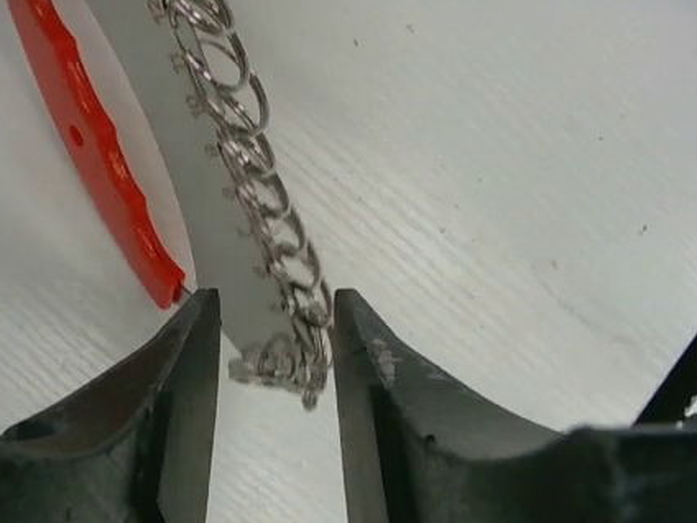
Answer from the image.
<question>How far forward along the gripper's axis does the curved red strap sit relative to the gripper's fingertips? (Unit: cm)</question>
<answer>around 5.9 centimeters</answer>
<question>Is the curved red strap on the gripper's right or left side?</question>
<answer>left</answer>
